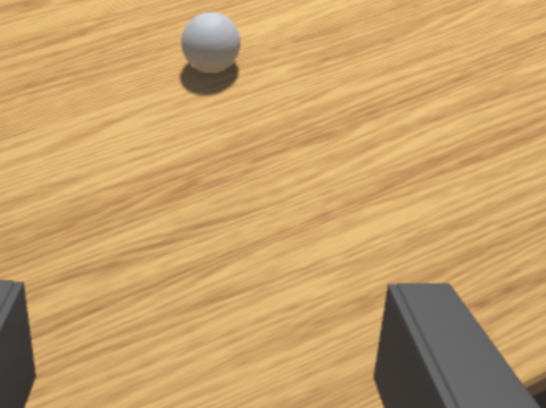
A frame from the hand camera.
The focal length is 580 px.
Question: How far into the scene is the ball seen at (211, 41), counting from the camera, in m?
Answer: The ball seen at (211, 41) sits about 0.360 m away.

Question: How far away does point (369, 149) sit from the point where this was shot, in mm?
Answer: Around 347 mm.

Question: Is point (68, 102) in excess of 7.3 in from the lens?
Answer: yes

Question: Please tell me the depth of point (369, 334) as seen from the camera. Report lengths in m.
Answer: That's 0.280 m.

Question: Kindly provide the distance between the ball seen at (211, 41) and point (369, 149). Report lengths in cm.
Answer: ~11.9 cm

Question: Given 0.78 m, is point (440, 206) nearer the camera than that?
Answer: yes

